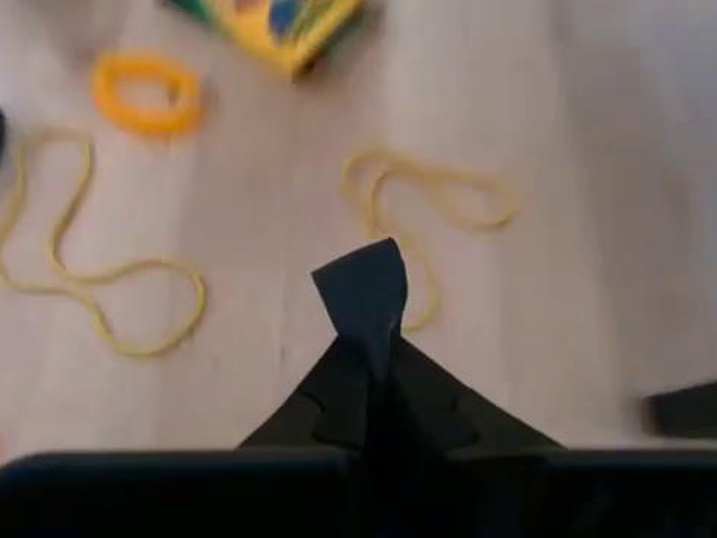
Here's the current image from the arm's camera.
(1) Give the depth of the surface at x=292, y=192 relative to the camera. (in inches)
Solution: Estimated at 8.9 inches.
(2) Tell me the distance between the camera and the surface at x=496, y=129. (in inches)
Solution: The depth is 10.0 inches.
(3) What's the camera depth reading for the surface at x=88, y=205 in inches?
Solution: Roughly 8.4 inches from the viewpoint.
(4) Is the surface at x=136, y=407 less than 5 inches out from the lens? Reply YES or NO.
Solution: NO
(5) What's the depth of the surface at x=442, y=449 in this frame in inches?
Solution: Around 2.4 inches.
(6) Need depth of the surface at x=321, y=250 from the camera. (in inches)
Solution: I'd say 8.6 inches.
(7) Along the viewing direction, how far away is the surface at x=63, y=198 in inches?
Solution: I'd estimate 8.4 inches.
